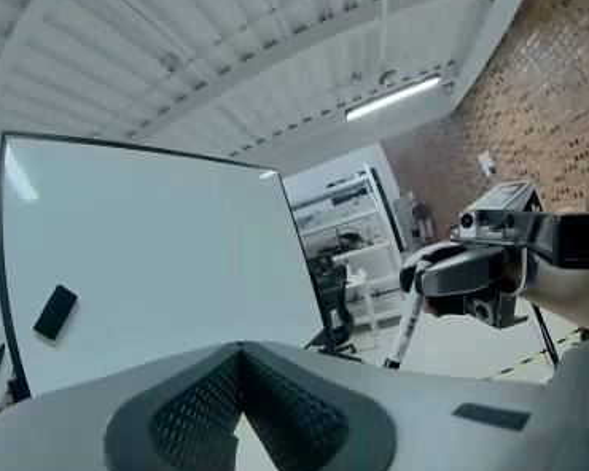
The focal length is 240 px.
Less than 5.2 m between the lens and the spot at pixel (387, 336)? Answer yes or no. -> yes
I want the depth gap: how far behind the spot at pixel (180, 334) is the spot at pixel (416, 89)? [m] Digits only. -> 1.91
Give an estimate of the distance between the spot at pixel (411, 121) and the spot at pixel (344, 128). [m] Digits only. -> 1.15
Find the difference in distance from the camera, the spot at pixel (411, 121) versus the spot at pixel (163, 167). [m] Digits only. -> 2.96
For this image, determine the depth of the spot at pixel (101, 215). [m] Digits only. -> 0.49
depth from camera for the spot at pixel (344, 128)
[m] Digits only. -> 3.67
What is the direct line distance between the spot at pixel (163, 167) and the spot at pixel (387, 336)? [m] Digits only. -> 2.90
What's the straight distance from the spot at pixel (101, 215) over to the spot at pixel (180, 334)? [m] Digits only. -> 0.40
